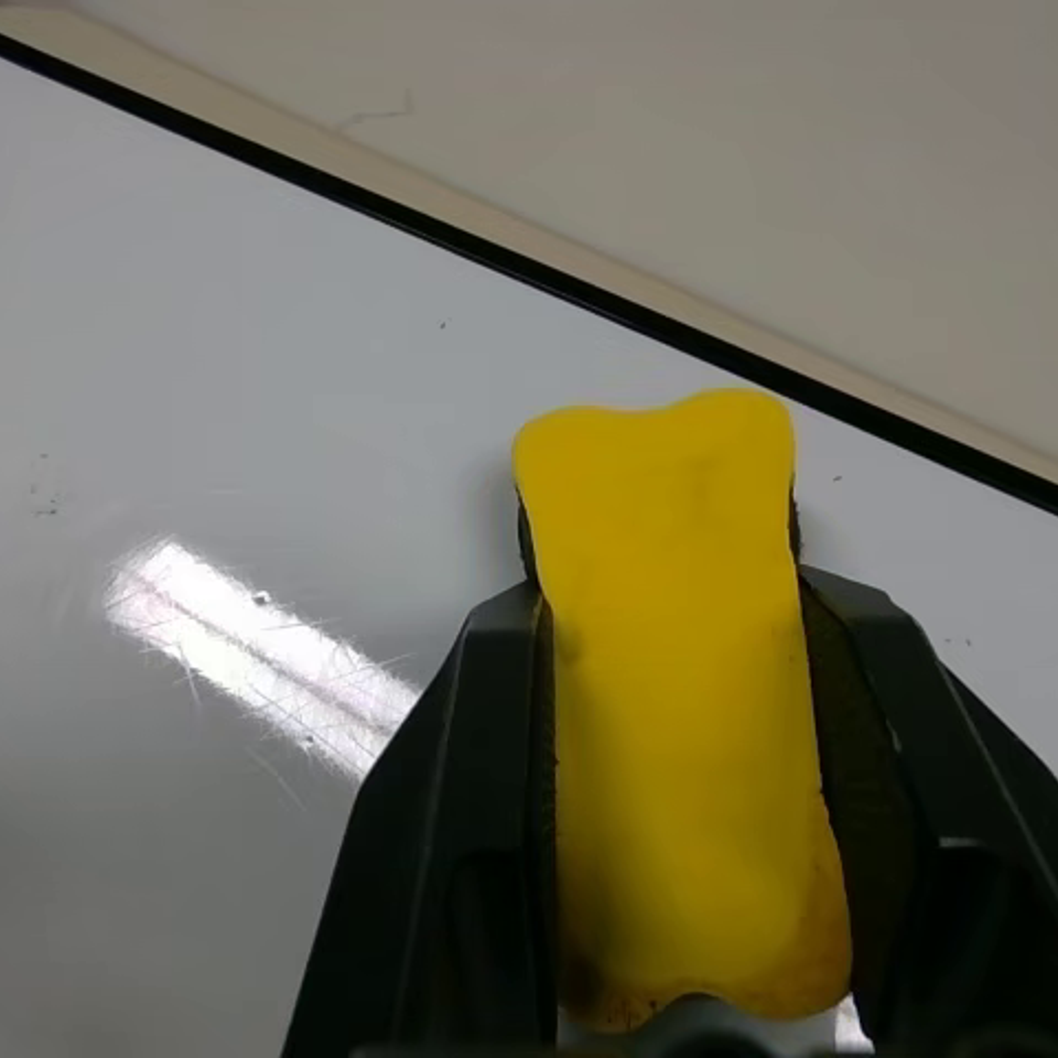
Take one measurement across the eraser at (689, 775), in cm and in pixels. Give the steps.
Actual size ≈ 6.3 cm
Edge pixels: (653, 407), (711, 993)
Size in pixels = √((711 - 653)² + (993 - 407)²) = 589 px
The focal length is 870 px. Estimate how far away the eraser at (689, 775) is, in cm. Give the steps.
Distance from the camera = focal length · actual size / size in pixels = 870 · 6.3 / 589 = 9.3 cm
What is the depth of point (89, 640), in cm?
11.6
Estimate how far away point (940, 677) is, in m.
0.074
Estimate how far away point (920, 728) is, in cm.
6.9
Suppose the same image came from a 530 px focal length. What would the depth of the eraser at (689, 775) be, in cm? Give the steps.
Distance from the camera = focal length · actual size / size in pixels = 530 · 6.3 / 589 = 5.7 cm
